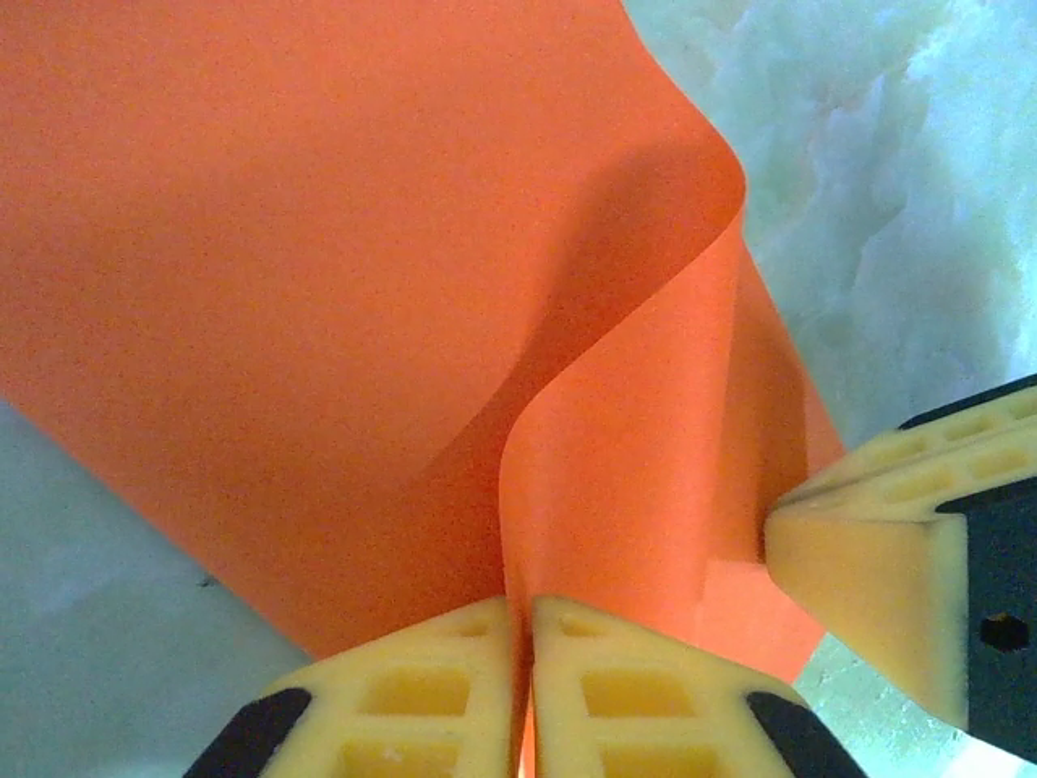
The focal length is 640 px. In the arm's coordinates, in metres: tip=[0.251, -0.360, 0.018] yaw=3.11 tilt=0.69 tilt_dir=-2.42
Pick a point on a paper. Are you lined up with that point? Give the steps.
Paper: at (324, 292)
Spot straight below the gripper: (521, 584)
Offset right in the image ≈ -0.028 m
Offset up in the image ≈ 0.043 m
Image right, in the arm's axes = (cos(yaw), sin(yaw)) = (cos(3.11), sin(3.11)) = (-1.000, 0.032)
Image up, in the arm's axes = (-sin(yaw), cos(yaw)) = (-0.032, -1.000)
Move = offset right × image right + offset up × image up = -0.028 × (-1.000, 0.032) + 0.043 × (-0.032, -1.000) = (0.027, -0.044) m
Target = tip + move = (0.251, -0.360) + (0.027, -0.044) = (0.278, -0.404) m
Distance to move = √(0.027² + (-0.044)²) = 0.052 m
Lined up (within 0.02 m)? 0.052 ≥ 0.02, so no
